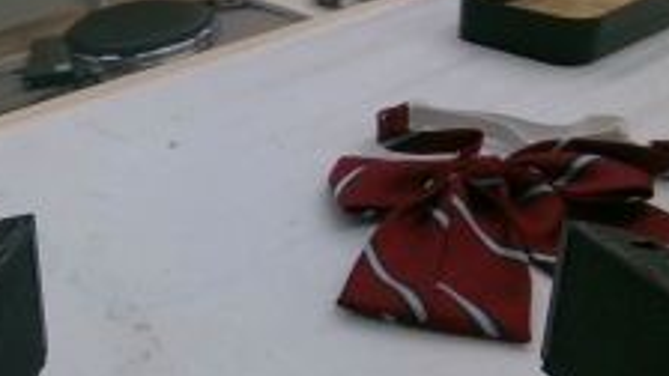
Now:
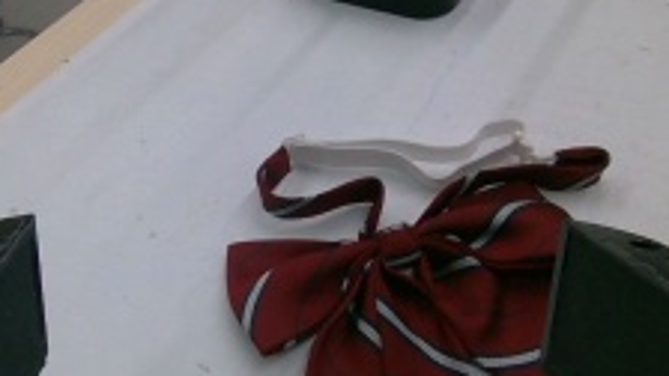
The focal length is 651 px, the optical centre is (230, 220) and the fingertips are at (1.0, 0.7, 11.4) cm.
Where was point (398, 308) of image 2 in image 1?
[471, 207]
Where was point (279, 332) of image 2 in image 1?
[362, 201]
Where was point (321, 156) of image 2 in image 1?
[437, 116]
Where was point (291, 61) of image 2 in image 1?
[434, 73]
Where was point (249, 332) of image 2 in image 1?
[337, 199]
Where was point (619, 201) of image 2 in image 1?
out of view
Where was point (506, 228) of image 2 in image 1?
[585, 170]
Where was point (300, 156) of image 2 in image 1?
[419, 114]
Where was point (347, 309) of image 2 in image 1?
[426, 199]
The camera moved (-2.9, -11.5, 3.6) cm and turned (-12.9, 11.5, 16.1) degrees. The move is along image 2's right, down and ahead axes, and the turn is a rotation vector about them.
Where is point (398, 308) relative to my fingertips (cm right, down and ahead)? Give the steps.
Match in image 1: (471, 207)
Lens distortion: small
Corrected for the turn = (471, 207) rotated by (12.9, -11.5, -16.1) degrees = (305, 15)
Parallax in y = 15 - 308 = -293 px
Pixels from centre = 15 - 220 = -205 px
Depth = (focal length · move down - pixels from centre · move ahead) / parallax = (651 · (-11.5) - (-205) · 3.6) / (-293) = (-7486.5 - (-738)) / (-293) = -6748.5 / (-293) = 23.0 cm
Right of the camera = (x - centre x) · depth / focal length = (398 - 230) · 23.0 / 651 = 5.9 cm
Down from the camera = (y - centre y) · depth / focal length = (308 - 220) · 23.0 / 651 = 3.1 cm
From the fingertips = (right, down, depth) - fingertips = (5.9, 3.1, 23.0) - (1.0, 0.7, 11.4) = (4.9, 2.4, 11.6) cm
If I closed now, would that point be between the fingertips? no
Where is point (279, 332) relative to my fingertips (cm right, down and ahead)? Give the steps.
Match in image 1: (362, 201)
Lens distortion: small
Corrected for the turn = (362, 201) rotated by (12.9, -11.5, -16.1) degrees = (202, 35)
Parallax in y = 35 - 332 = -297 px
Pixels from centre = 35 - 220 = -185 px
Depth = (focal length · move down - pixels from centre · move ahead) / parallax = (651 · (-11.5) - (-185) · 3.6) / (-297) = (-7486.5 - (-666)) / (-297) = -6820.5 / (-297) = 23.0 cm
Right of the camera = (x - centre x) · depth / focal length = (279 - 230) · 23.0 / 651 = 1.7 cm
Down from the camera = (y - centre y) · depth / focal length = (332 - 220) · 23.0 / 651 = 4.0 cm
From the fingertips = (right, down, depth) - fingertips = (1.7, 4.0, 23.0) - (1.0, 0.7, 11.4) = (0.7, 3.3, 11.6) cm
If I closed now, would that point be between the fingertips? no
